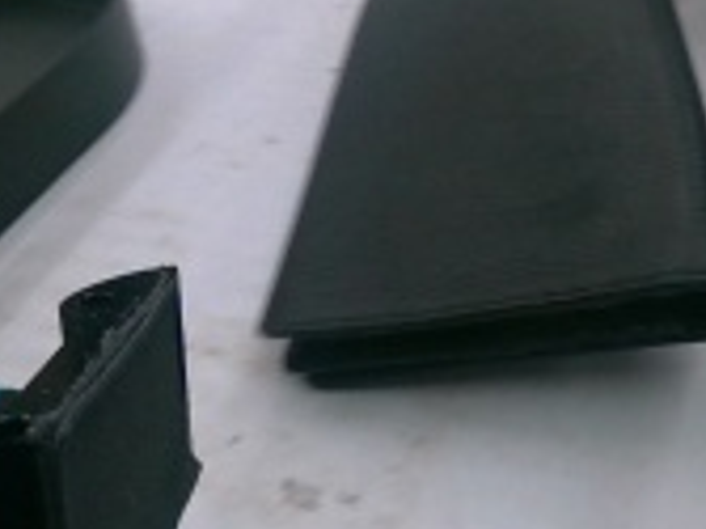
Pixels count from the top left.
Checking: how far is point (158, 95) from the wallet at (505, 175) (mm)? 143 millimeters
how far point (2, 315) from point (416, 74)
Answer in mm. 128 millimeters
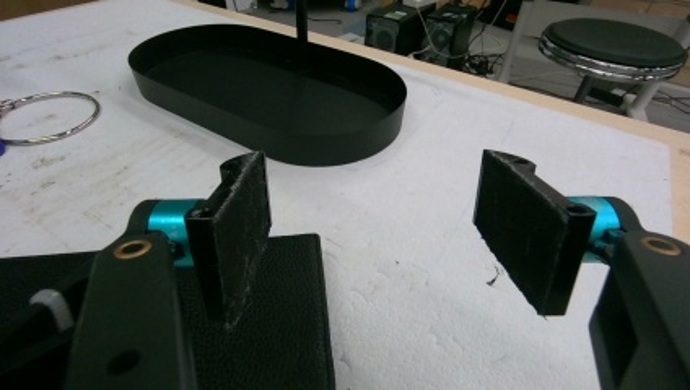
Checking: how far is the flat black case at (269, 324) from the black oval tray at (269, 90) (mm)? 266 millimeters
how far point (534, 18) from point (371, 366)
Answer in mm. 1772 millimeters
